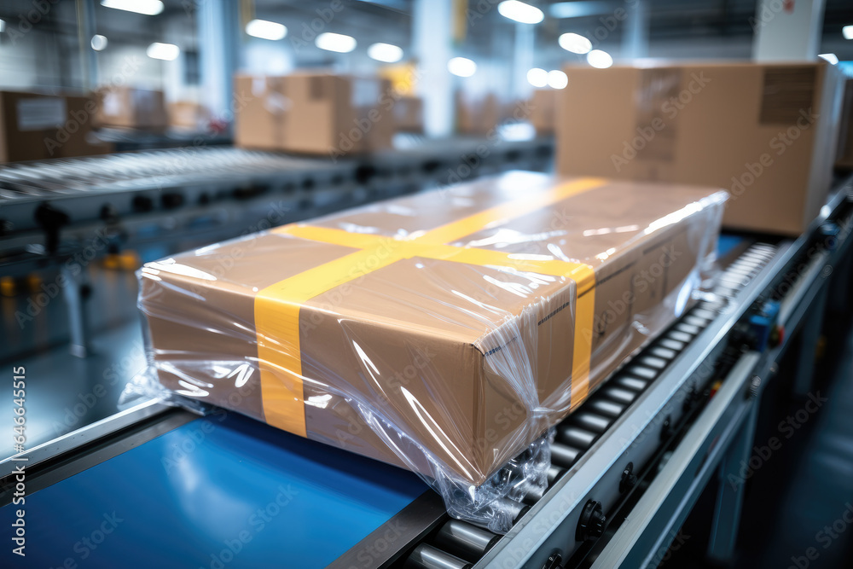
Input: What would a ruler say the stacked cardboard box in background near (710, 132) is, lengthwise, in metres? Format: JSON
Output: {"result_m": 0.551}
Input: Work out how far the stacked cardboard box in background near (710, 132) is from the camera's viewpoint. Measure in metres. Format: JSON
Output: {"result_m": 1.503}
